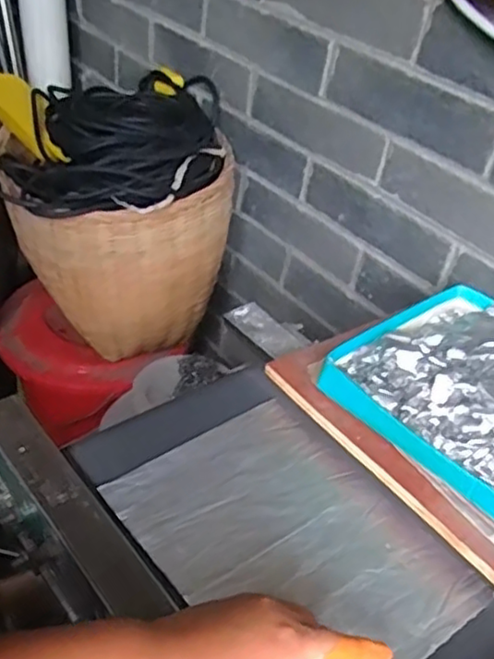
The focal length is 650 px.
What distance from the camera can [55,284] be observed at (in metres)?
0.943

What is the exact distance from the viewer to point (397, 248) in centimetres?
82.8

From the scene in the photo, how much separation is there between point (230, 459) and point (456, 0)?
1.550 feet

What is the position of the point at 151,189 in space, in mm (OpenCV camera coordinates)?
(-121, -171, 849)

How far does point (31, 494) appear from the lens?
496 mm

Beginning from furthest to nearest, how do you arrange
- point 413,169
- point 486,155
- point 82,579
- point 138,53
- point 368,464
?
point 138,53, point 413,169, point 486,155, point 368,464, point 82,579

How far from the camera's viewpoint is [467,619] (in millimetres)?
469

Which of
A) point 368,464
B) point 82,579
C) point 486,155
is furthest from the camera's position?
point 486,155

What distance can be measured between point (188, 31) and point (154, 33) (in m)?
0.085

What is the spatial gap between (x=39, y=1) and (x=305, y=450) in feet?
3.399

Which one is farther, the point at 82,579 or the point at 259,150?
the point at 259,150

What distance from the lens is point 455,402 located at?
0.564 m

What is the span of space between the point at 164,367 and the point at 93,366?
6.94 inches

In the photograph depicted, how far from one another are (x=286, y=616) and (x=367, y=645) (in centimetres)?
6.2

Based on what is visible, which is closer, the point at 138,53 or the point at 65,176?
the point at 65,176

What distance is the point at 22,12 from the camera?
122.5 centimetres

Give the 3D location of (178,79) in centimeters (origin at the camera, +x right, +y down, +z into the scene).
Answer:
(-10.7, -37.0, 105.2)

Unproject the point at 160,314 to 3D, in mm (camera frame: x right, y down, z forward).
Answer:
(-129, -19, 971)

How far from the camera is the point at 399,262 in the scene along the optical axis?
83.3 centimetres

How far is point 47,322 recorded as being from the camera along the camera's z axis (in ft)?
3.868

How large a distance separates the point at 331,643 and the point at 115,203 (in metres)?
0.616

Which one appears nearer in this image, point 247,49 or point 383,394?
point 383,394

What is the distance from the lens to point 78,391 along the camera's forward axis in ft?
3.425
